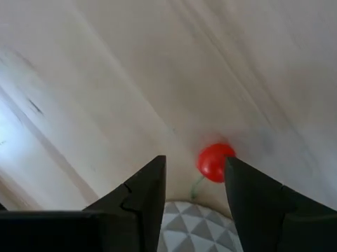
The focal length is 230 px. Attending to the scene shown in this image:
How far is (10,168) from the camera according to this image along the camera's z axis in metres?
0.193

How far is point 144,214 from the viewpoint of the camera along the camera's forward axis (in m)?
0.062

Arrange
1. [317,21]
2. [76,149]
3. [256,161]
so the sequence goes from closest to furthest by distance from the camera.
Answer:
1. [317,21]
2. [256,161]
3. [76,149]

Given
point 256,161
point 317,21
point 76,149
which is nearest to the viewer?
point 317,21

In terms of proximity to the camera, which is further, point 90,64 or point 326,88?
point 90,64

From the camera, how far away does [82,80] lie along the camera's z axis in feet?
0.499

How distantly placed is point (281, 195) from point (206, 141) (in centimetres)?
8.2

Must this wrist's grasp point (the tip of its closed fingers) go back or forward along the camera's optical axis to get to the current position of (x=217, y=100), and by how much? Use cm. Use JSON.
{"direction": "forward", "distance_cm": 2.9}

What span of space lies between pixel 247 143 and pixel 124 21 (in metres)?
0.105

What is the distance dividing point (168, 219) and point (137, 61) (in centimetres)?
9.5

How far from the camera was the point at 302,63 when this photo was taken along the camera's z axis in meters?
0.121

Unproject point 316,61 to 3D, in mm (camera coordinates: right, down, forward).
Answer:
(80, -35, 119)

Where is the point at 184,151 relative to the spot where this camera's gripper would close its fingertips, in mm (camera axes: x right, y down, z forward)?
(-4, -3, 44)

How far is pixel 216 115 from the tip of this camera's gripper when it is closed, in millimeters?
44

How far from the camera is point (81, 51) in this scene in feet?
0.479

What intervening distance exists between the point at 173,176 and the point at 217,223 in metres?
0.045

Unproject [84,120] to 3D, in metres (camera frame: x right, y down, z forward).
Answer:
(-0.059, -0.004, 0.162)

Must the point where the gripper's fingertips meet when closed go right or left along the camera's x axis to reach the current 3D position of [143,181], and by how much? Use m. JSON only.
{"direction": "left", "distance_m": 0.024}

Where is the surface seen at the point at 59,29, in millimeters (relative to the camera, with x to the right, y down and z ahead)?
(-68, -60, 144)

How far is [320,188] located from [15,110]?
0.219 metres

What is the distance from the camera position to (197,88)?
13.8 cm

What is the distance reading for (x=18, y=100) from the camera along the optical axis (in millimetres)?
169

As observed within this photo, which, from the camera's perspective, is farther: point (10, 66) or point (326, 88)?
point (10, 66)

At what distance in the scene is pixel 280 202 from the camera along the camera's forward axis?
0.062m

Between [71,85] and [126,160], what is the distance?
0.064 metres

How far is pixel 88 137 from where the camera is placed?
16.6 cm

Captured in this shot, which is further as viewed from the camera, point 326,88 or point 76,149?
point 76,149
